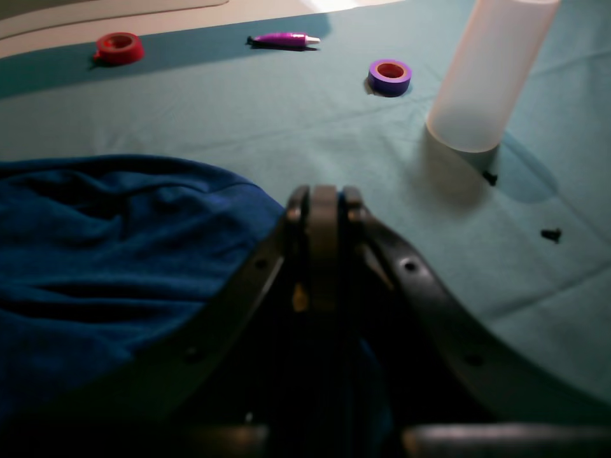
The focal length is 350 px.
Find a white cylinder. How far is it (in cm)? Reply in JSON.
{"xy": [508, 24], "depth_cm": 27.7}
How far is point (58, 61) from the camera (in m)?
0.408
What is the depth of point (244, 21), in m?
0.492
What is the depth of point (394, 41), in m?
0.489
